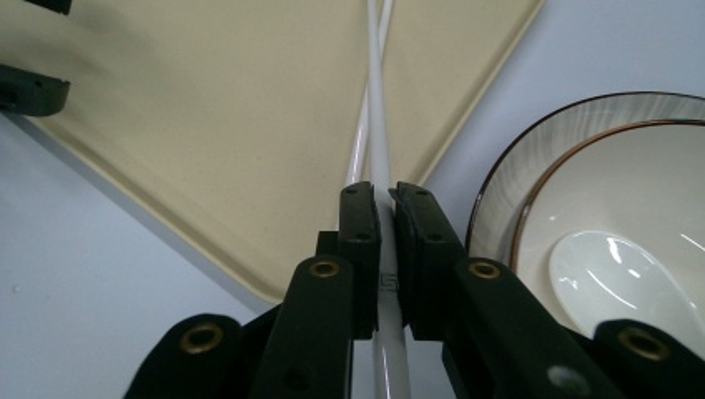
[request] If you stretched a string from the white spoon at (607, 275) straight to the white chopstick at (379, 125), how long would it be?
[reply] 16.3 cm
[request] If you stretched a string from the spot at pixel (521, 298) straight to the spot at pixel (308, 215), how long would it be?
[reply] 17.3 cm
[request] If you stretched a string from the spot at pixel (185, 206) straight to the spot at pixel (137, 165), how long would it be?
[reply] 5.0 cm
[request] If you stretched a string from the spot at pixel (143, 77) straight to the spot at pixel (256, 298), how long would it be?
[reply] 19.2 cm
